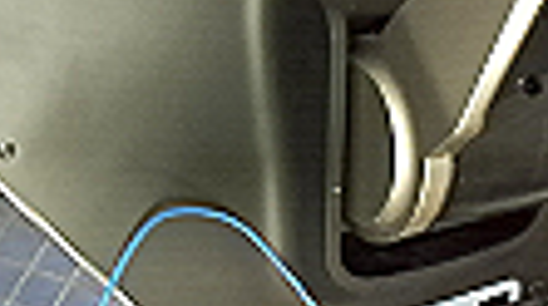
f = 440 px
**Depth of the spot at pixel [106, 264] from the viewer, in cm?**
25.8

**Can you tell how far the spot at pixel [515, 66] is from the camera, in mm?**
186

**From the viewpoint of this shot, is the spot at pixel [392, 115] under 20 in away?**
Yes

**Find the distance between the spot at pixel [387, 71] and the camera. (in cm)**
23.6

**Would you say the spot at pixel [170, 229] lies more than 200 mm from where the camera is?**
Yes

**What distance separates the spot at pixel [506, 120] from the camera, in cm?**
20.3

